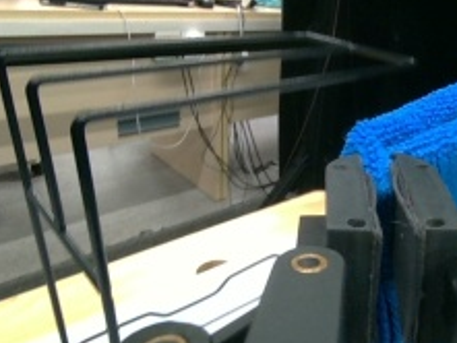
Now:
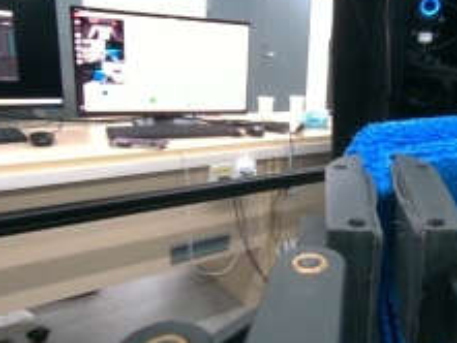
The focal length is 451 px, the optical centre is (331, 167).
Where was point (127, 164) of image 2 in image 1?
[62, 22]
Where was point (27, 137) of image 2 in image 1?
out of view
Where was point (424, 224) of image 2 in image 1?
moved
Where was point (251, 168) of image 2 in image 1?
[199, 38]
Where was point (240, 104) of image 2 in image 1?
out of view
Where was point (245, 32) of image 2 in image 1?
out of view
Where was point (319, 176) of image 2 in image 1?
[270, 44]
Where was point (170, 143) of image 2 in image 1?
[110, 5]
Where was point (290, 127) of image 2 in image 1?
[242, 2]
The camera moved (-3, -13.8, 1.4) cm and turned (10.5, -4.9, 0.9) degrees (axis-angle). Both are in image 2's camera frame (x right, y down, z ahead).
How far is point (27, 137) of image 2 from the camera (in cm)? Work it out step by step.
Same point in image 1: out of view, so can't triangulate
Depth ~ 130.7 cm
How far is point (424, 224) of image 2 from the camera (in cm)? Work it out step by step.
Same point in image 1: it moved, so can't triangulate
Depth ~ 7.9 cm
